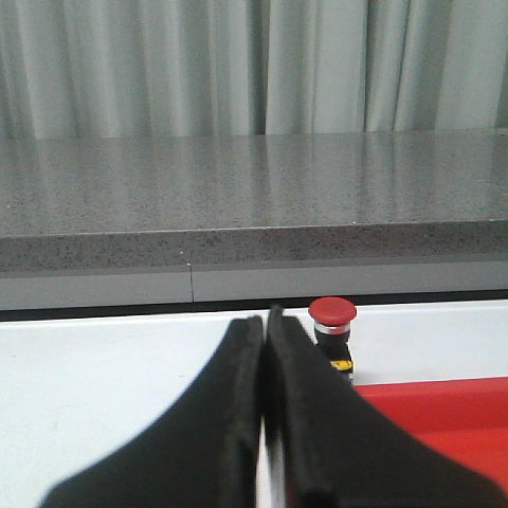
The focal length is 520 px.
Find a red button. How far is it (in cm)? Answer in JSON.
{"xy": [333, 311], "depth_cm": 41.5}
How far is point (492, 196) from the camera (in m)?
0.63
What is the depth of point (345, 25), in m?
0.99
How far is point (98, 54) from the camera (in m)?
1.01
